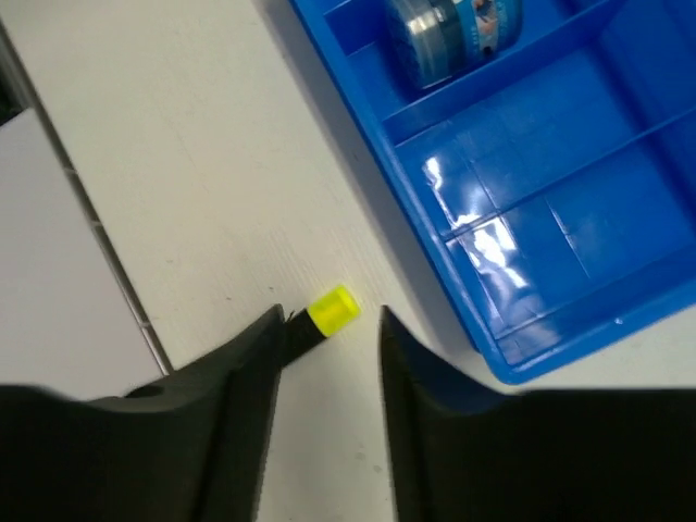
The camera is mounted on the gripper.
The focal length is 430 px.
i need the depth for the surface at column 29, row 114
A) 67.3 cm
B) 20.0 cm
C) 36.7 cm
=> C
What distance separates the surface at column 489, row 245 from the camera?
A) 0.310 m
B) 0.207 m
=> A
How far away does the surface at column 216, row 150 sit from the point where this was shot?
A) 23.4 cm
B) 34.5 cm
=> B
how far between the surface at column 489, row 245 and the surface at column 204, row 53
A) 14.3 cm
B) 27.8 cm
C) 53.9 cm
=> B
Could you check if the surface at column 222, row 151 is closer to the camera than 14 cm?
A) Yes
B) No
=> B
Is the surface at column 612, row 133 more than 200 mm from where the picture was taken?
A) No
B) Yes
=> B
